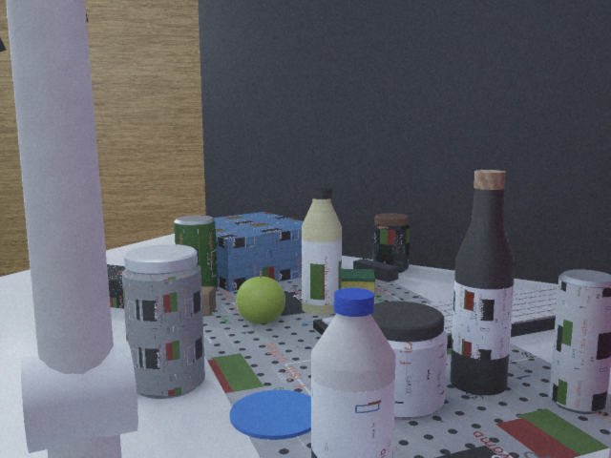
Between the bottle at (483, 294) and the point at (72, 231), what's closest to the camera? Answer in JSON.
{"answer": "point at (72, 231)"}
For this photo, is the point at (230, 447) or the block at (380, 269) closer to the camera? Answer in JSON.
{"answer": "point at (230, 447)"}
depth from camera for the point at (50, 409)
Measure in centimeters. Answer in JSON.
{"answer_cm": 34.9}
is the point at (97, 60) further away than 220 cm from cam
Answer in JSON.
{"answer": true}
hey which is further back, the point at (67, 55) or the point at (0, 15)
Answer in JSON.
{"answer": "point at (0, 15)"}
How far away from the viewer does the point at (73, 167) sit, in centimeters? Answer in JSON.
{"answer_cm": 35.8}
